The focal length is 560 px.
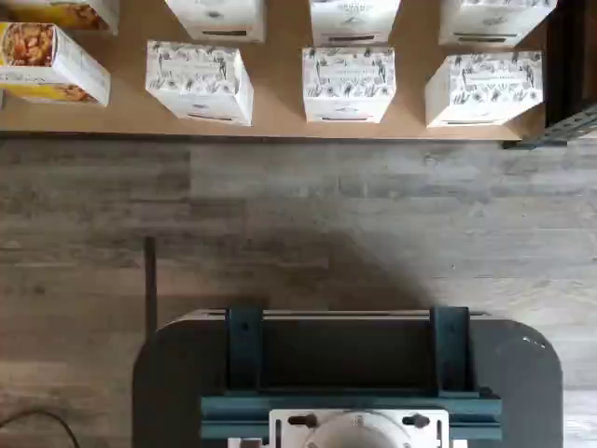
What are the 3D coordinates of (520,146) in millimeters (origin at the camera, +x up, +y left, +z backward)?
(152, -370, -976)

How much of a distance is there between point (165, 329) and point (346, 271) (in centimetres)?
40.9

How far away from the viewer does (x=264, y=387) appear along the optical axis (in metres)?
0.640

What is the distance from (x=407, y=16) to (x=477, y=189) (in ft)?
1.045

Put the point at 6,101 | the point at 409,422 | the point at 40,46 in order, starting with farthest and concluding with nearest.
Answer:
1. the point at 6,101
2. the point at 40,46
3. the point at 409,422

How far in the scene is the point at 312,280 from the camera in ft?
3.302

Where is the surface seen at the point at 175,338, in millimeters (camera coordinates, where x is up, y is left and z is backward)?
(-125, 157, -677)

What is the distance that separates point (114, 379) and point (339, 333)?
0.536m

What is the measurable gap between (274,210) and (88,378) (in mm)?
451

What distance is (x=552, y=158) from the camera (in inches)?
39.36

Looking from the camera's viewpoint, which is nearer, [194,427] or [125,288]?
[194,427]

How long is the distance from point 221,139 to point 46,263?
38.7 centimetres

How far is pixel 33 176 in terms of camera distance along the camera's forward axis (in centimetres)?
102.5

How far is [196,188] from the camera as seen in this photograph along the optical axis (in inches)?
40.04

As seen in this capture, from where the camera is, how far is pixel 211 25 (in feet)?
2.936

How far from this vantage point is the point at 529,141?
92.7 centimetres

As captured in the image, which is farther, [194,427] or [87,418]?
[87,418]

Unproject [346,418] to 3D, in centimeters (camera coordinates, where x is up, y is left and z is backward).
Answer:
(-19.3, -4.2, -59.0)

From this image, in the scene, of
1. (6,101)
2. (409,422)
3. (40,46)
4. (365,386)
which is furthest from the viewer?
(6,101)

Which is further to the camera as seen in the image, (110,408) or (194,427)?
(110,408)

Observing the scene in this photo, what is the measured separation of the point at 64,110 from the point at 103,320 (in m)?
0.371

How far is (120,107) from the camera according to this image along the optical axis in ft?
3.106

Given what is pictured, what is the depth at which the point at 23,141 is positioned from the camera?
3.371 ft
